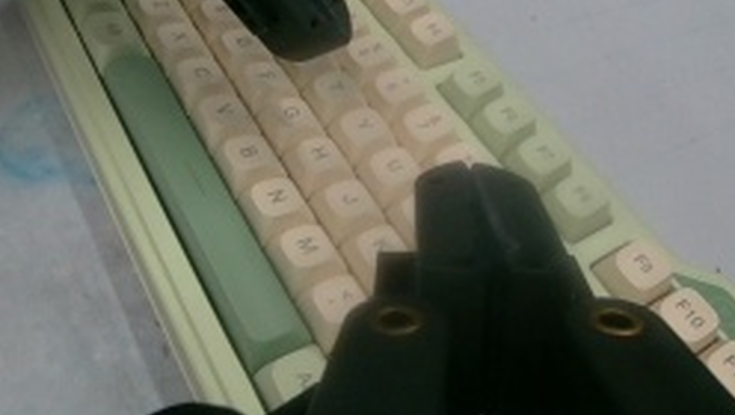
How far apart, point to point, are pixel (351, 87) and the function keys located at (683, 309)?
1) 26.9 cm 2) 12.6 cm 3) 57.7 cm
2)
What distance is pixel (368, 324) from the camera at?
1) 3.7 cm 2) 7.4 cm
2)
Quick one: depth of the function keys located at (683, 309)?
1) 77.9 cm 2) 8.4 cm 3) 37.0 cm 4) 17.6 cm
4)
